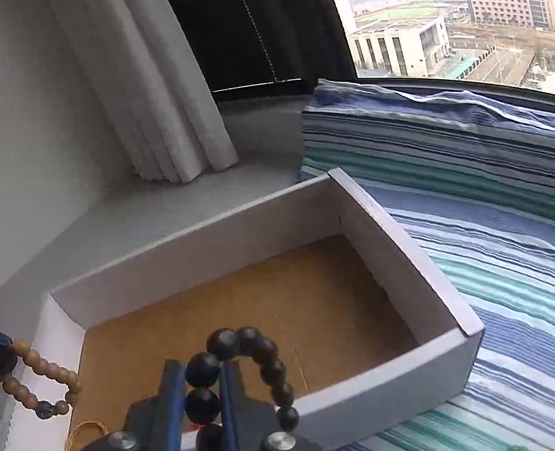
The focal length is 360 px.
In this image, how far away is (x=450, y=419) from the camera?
0.270 meters

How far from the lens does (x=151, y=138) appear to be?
883 millimetres

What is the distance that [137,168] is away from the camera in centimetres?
98.6

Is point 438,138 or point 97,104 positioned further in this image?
point 97,104

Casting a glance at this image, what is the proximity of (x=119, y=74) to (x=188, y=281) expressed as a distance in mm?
611

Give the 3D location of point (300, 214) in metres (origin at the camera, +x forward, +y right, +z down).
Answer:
(0.513, 0.033, -0.015)

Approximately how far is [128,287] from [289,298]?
0.241m

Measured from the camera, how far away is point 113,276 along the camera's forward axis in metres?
0.487

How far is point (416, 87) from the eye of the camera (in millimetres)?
613

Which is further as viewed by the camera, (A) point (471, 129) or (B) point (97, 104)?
(B) point (97, 104)

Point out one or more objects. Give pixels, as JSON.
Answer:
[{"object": "black bead bracelet", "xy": [224, 338]}, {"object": "brown bracelet", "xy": [40, 379]}]

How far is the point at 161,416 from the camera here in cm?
8.3

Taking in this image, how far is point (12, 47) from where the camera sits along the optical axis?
0.719m

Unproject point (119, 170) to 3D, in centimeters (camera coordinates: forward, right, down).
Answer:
(106.6, -49.4, -18.5)

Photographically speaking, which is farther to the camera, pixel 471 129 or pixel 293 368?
pixel 471 129

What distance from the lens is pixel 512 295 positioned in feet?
1.191

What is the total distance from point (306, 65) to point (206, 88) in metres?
0.250

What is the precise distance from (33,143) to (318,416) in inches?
39.17
